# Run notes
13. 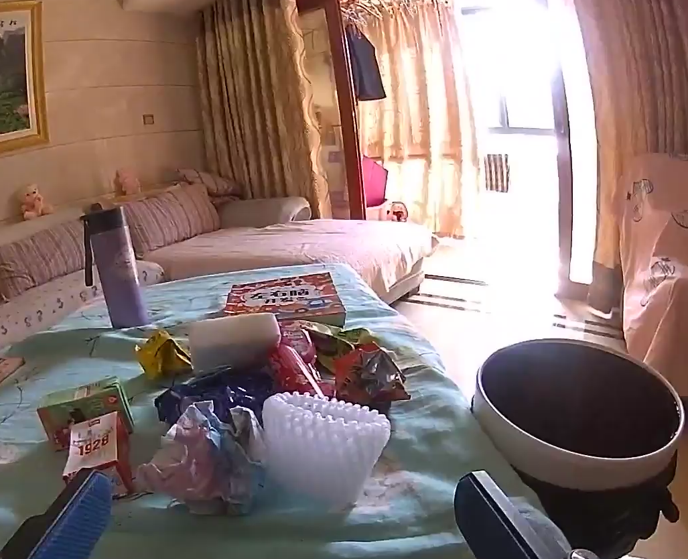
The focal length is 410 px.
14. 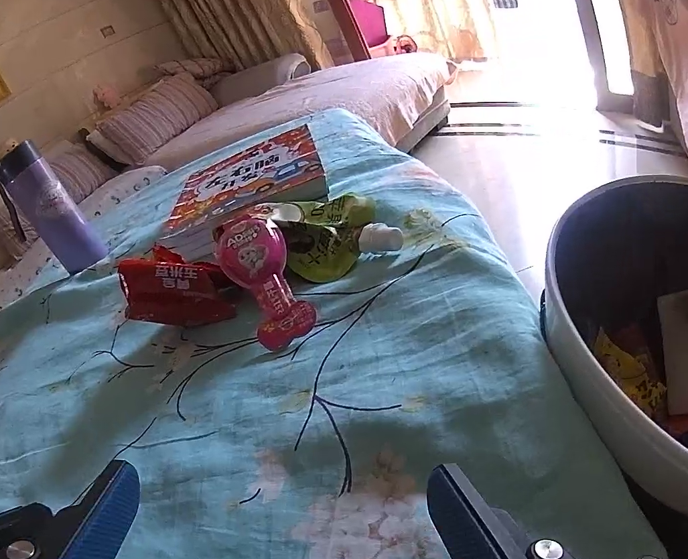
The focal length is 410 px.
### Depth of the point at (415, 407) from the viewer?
Approx. 6.3 in.

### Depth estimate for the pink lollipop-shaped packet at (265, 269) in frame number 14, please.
Approx. 9.8 in.

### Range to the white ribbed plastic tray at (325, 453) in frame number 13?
Approx. 9.0 in.

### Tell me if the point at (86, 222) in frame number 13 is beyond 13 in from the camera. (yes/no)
Yes.

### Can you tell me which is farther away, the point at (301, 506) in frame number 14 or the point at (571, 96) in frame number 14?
The point at (571, 96) in frame number 14.

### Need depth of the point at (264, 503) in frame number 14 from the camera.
Approx. 5.9 in.

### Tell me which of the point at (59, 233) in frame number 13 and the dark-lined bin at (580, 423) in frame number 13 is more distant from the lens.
The point at (59, 233) in frame number 13.

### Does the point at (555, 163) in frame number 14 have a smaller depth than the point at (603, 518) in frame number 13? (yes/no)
No.

